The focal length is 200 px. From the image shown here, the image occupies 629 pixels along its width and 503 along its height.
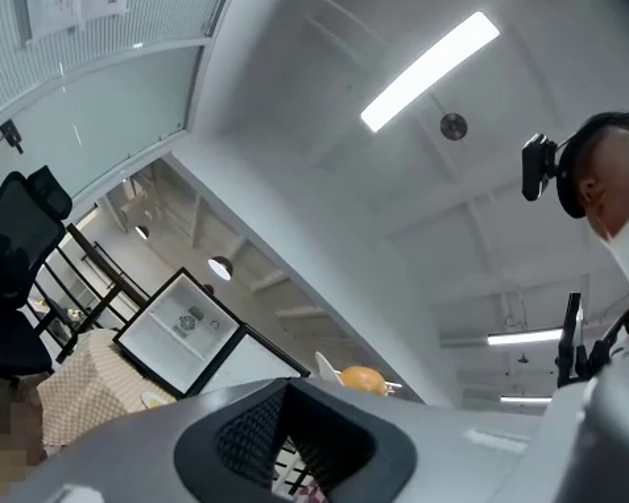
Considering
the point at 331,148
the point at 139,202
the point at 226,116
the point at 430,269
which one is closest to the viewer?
the point at 226,116

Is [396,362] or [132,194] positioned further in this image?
[132,194]

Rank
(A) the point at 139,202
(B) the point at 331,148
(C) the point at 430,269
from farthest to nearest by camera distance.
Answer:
(A) the point at 139,202, (C) the point at 430,269, (B) the point at 331,148

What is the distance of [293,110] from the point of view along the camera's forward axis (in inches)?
96.89

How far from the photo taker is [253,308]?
5714 mm

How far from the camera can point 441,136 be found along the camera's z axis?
79.23 inches

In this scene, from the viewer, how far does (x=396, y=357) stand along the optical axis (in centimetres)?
272.0

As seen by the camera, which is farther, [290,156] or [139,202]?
[139,202]

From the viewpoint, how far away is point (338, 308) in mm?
2296

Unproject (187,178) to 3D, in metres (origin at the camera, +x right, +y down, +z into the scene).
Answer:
(-1.307, -0.814, 1.846)

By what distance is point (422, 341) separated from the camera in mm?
3361

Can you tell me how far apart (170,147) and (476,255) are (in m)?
4.027

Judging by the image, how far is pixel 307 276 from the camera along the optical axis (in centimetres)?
217.7

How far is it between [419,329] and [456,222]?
6.745 ft

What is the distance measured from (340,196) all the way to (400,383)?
3.173 m

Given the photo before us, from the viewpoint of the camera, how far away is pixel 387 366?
2600 mm

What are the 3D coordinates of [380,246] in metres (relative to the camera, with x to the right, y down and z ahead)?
(1.064, -0.099, 3.202)

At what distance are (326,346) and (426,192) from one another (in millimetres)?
5172

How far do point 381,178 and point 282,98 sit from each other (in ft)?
5.594

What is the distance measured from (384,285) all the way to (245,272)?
4.302 m

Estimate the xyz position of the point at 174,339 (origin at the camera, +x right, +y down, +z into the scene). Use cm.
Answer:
(-71.5, 43.8, 80.5)

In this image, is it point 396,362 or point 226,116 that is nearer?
point 226,116

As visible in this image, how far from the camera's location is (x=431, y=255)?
3.008 metres
